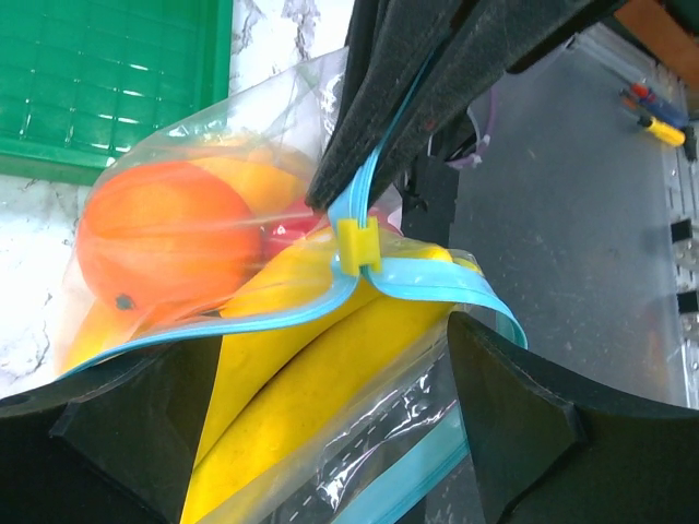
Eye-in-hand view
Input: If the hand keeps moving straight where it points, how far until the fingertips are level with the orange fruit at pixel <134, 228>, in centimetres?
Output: 3.2
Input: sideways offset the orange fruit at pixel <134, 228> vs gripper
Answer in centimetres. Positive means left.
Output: 7.5
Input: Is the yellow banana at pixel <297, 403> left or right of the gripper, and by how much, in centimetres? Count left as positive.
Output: 1.2
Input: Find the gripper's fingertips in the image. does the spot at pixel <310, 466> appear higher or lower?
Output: lower
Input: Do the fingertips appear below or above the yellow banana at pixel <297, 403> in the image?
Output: above
